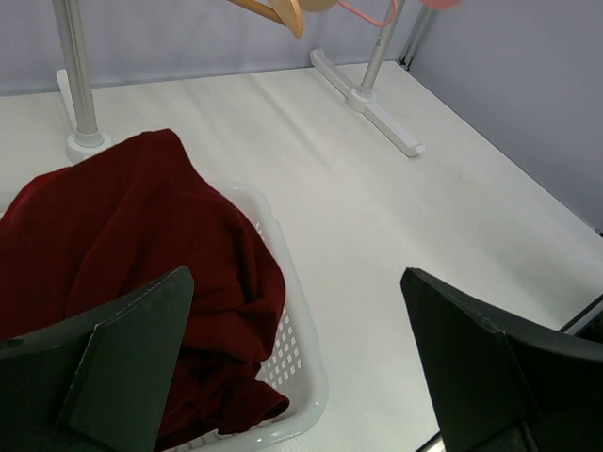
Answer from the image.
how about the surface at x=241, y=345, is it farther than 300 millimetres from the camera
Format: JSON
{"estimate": false}
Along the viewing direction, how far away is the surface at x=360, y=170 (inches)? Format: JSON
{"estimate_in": 25.4}
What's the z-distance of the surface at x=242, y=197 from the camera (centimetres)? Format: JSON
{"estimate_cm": 40.6}
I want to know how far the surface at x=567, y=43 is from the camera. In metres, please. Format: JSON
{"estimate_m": 0.715}
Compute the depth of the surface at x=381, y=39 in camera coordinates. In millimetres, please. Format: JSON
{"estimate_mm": 670}
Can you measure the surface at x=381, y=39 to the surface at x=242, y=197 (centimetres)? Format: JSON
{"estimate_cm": 46.2}
